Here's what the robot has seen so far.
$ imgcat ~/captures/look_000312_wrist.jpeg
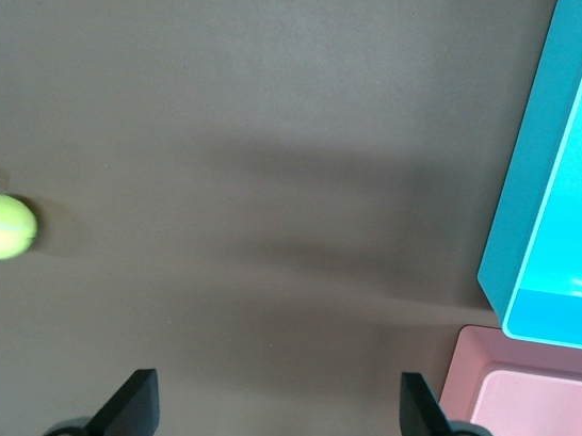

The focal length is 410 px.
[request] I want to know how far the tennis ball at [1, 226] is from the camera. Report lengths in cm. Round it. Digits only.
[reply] 44
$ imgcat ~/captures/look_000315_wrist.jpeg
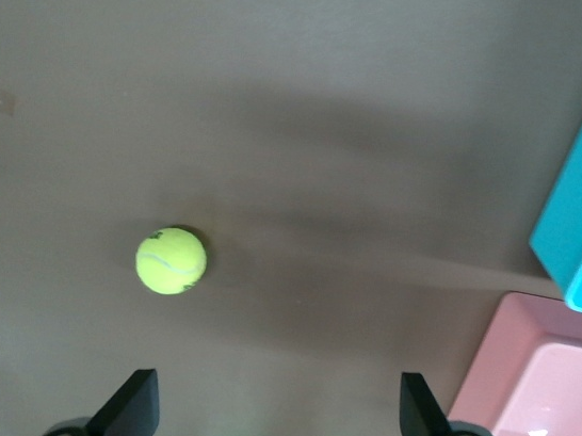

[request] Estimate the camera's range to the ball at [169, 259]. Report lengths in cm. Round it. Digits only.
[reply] 41
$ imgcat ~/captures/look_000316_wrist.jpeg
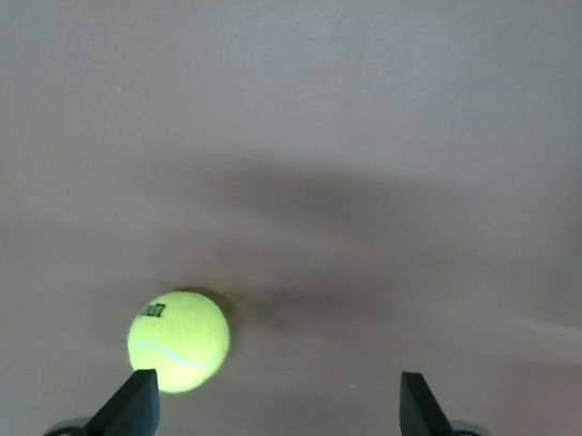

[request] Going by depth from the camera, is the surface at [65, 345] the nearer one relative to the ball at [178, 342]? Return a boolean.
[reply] false
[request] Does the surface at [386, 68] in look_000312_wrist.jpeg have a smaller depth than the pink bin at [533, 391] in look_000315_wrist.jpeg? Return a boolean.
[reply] true
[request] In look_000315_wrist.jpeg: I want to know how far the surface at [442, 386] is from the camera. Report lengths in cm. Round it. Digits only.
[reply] 50
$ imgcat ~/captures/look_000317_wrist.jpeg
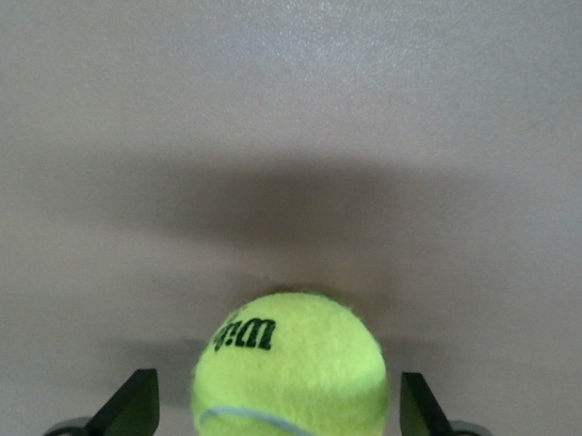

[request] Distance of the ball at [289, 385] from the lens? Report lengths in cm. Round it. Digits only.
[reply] 11
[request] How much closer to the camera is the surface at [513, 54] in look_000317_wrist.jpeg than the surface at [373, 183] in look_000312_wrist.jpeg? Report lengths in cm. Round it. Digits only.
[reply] 30
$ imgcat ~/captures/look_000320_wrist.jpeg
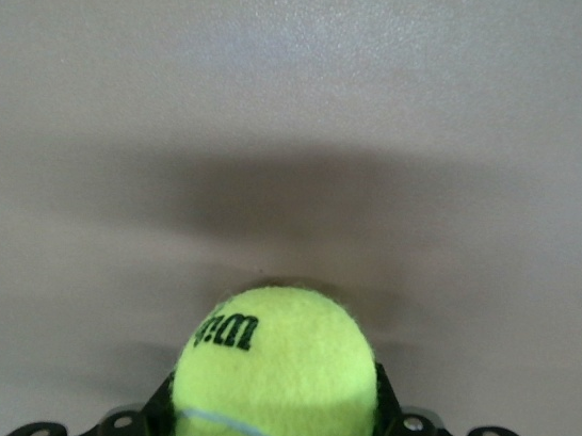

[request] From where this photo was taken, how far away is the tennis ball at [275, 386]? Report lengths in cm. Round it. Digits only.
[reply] 10
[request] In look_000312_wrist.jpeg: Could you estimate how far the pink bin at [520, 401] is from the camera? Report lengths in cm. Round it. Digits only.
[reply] 49
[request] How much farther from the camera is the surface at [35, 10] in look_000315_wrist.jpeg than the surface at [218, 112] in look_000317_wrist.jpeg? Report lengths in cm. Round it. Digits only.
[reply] 23
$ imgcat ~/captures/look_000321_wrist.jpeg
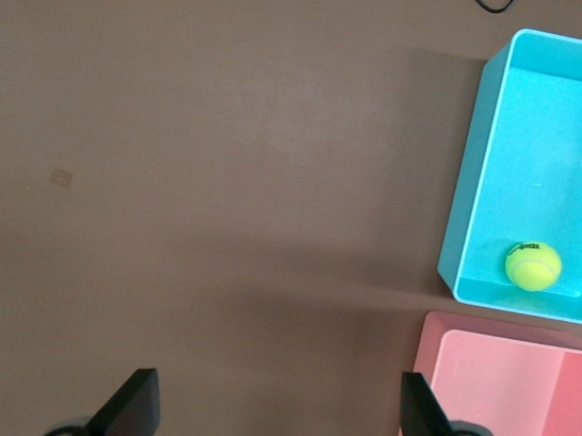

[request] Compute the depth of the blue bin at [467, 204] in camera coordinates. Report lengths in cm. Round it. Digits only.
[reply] 50
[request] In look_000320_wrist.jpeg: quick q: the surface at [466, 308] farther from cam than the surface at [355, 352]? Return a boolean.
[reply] true
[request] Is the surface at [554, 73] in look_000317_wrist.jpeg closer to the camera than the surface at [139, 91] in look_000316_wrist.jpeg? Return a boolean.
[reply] true
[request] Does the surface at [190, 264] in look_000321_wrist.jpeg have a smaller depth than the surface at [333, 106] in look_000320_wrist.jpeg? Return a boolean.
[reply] false
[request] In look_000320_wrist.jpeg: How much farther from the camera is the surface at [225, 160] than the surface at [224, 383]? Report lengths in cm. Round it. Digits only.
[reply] 4
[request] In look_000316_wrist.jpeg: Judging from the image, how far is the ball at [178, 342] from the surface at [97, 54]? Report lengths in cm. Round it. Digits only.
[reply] 19
